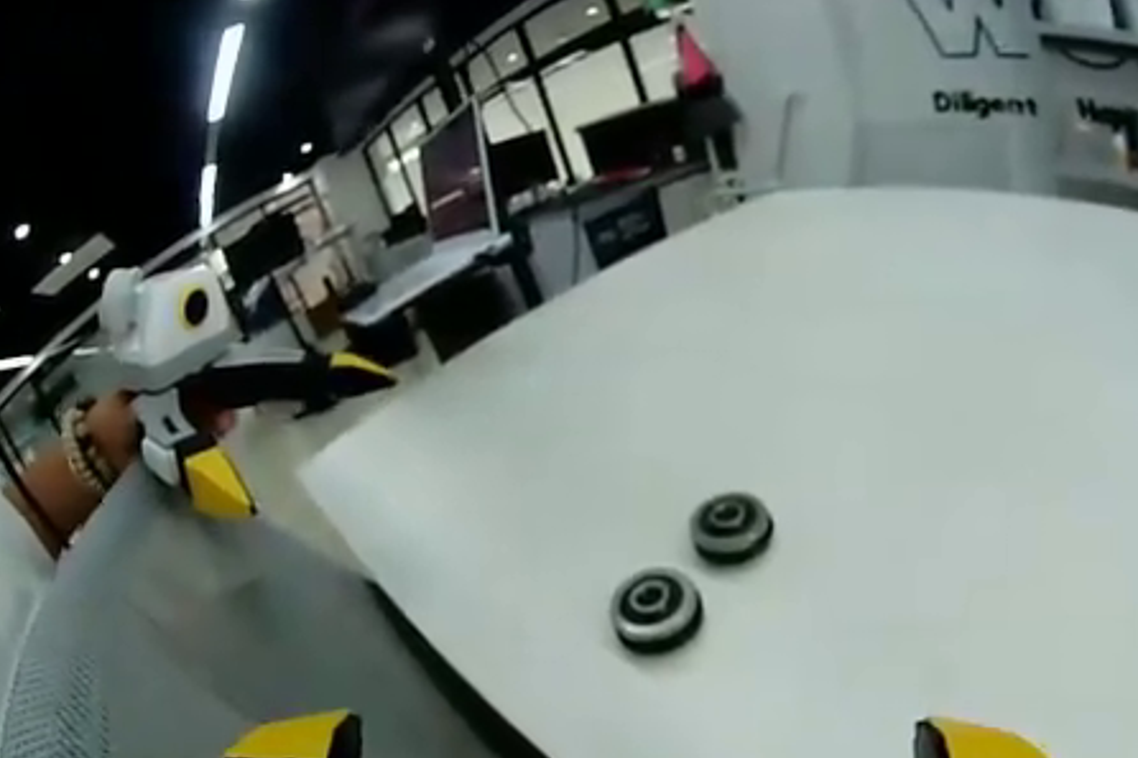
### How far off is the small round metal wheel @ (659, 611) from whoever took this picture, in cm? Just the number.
23.9

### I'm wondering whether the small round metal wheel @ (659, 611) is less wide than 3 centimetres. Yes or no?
no

